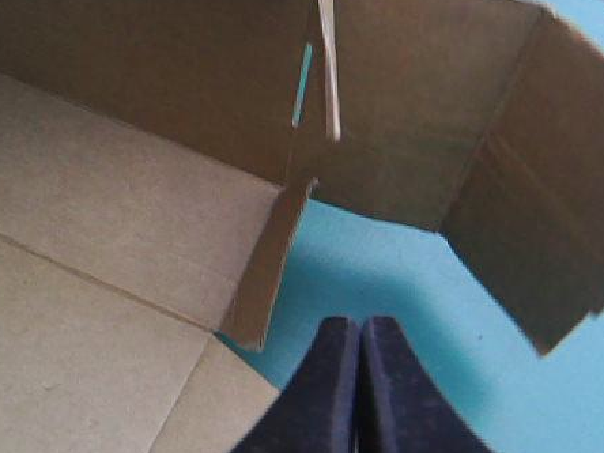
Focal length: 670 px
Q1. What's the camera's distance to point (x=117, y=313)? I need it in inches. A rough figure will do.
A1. Close to 16 in.

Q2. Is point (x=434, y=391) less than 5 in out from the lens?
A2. Yep

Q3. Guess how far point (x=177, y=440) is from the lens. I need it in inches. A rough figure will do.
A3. Approximately 15 in.

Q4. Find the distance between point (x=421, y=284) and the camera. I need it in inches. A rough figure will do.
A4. The camera is 18 in from point (x=421, y=284).

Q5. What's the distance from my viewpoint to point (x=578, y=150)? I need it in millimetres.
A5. It's about 298 mm away.

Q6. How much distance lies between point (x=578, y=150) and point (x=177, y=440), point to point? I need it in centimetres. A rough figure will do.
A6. About 26 cm.

